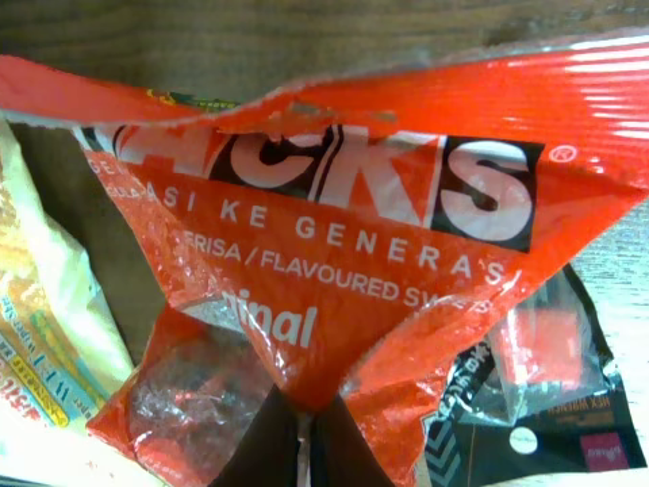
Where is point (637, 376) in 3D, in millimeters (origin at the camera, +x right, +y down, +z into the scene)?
(120, 51, 173)

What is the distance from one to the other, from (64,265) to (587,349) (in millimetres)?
195

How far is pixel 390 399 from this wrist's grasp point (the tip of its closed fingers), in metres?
0.019

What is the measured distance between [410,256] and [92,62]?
146mm

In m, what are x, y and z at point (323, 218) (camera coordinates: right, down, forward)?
(0.000, -0.005, 0.096)

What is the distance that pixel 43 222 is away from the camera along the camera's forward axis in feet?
0.501

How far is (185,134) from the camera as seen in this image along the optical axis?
106 millimetres

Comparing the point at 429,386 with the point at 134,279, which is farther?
the point at 134,279

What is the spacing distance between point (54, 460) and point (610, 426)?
24.8cm

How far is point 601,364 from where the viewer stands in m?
0.160

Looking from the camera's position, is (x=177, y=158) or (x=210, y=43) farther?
(x=210, y=43)

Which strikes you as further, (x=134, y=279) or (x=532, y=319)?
(x=134, y=279)

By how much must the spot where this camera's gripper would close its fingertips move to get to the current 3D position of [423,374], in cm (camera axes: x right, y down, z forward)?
(2.7, -0.6, 0.3)

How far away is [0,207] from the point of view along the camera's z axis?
0.142m

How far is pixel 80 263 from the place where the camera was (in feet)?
0.575

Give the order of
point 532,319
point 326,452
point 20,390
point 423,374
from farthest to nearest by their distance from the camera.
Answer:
point 20,390 → point 532,319 → point 423,374 → point 326,452

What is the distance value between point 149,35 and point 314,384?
0.140m

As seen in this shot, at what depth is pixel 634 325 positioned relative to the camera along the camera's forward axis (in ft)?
0.545

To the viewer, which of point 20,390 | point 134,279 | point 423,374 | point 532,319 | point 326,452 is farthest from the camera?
point 134,279

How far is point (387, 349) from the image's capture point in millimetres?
89

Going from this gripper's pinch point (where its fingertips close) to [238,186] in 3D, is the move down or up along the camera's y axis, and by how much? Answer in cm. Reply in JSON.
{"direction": "up", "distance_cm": 4.8}

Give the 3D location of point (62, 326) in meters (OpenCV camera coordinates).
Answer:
(-0.112, 0.036, 0.180)

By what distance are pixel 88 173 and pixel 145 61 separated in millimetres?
55

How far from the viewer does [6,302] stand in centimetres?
16.4

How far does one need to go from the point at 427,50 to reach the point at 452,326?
0.095m

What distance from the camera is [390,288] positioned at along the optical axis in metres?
0.091

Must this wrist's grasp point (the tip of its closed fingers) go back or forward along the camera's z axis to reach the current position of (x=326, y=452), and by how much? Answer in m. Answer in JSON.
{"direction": "back", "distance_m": 0.031}
